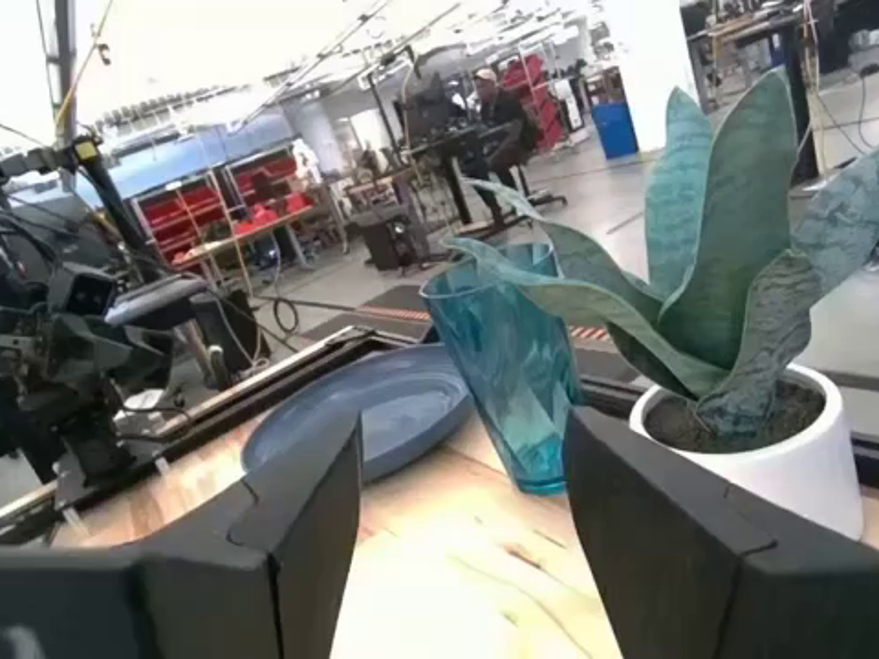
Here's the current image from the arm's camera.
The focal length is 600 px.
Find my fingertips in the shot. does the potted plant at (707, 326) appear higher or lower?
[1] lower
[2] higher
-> 2
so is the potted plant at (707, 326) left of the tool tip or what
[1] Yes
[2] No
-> 2
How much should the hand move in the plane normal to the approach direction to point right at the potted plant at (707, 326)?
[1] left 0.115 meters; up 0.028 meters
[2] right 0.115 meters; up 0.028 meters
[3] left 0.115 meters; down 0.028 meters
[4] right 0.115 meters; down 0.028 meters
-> 4
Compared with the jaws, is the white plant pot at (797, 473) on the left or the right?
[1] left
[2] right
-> 2
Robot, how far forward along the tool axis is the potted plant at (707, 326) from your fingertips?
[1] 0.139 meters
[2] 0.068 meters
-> 1
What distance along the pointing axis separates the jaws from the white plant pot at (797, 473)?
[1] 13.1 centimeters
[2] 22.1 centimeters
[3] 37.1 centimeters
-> 1
